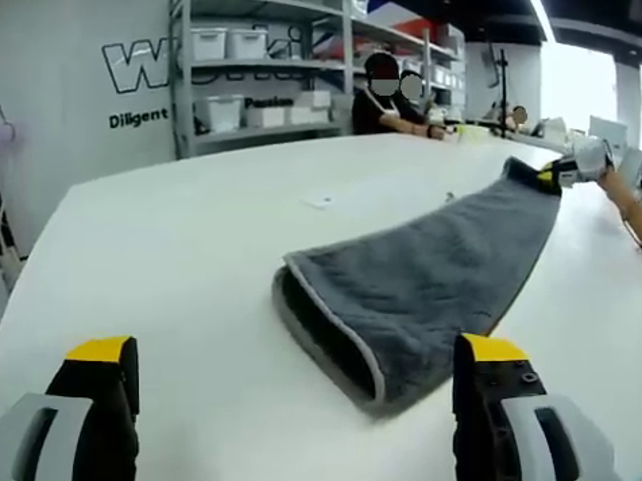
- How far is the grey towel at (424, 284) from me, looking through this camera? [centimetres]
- In this image, the depth of the grey towel at (424, 284) is roughly 23.7 cm.
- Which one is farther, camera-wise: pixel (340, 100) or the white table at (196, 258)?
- Between pixel (340, 100) and the white table at (196, 258), the one lying at greater depth is pixel (340, 100).
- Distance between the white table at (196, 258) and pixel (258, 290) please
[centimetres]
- The Euclidean distance from the white table at (196, 258) to pixel (258, 290) measures 9.6 cm.
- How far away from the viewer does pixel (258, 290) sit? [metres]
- The camera sees pixel (258, 290) at a depth of 0.254 m.
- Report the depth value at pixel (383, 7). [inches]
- Pixel (383, 7) sits 124.1 in from the camera.
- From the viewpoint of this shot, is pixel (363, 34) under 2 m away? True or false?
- false
